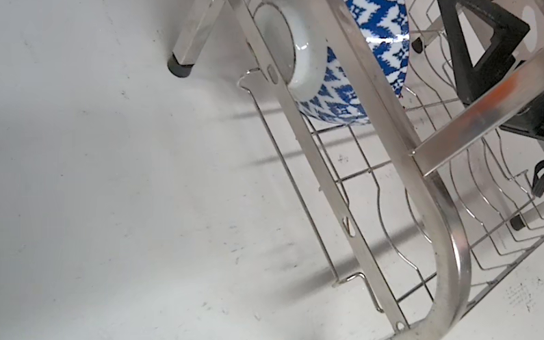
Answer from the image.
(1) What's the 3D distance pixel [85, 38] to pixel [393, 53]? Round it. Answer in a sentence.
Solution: distance from pixel [85, 38] to pixel [393, 53] is roughly 8 inches
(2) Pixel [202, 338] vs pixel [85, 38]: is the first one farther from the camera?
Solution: no
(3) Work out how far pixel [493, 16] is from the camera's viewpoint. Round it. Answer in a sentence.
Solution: The picture puts pixel [493, 16] at a depth of 12 inches.
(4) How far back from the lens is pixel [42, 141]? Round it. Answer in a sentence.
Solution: From the lens, pixel [42, 141] is about 11 inches away.
